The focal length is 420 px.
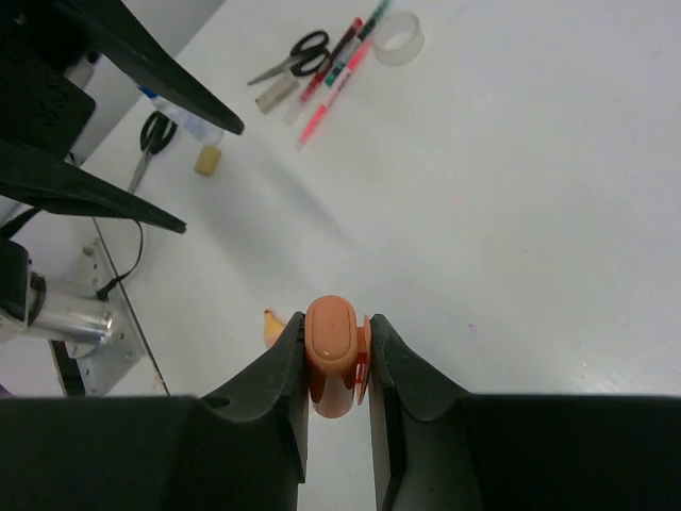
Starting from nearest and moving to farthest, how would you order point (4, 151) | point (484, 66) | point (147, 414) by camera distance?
point (147, 414) < point (4, 151) < point (484, 66)

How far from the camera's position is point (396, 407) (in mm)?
77

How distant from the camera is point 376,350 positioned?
107mm

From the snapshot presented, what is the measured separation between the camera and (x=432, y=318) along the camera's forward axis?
326 mm

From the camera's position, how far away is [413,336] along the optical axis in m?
0.328

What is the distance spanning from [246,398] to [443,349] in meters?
0.259

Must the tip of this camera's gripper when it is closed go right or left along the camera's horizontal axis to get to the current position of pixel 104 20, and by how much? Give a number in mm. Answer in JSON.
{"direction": "left", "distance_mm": 93}

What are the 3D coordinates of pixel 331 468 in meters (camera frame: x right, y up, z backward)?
(-0.011, -0.163, -0.323)

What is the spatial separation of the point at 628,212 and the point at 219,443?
0.327 metres

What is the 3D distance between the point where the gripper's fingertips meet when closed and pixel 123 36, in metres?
0.144

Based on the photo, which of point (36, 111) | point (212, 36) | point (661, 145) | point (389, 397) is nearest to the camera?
point (389, 397)

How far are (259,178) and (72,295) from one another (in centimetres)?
23.9

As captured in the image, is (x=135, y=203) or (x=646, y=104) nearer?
(x=135, y=203)

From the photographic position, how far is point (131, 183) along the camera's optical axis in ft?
1.814

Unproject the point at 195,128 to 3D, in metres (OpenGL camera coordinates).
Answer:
(-0.174, 0.151, -0.483)

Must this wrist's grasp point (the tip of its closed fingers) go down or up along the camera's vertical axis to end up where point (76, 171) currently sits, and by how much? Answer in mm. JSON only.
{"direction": "up", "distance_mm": 58}

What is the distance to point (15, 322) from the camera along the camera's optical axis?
15.35 inches

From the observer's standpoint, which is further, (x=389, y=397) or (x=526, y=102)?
(x=526, y=102)

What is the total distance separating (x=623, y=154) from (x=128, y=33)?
321mm

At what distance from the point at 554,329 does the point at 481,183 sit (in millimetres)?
129

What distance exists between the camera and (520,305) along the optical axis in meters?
0.301

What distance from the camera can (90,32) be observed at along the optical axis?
0.569ft

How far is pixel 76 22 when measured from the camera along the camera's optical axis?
0.176 metres

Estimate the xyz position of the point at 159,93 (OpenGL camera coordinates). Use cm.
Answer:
(-9.1, 8.1, -20.3)

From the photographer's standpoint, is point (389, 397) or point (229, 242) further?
point (229, 242)

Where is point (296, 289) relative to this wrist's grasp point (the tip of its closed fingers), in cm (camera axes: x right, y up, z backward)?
(-4.4, -0.5, -24.2)
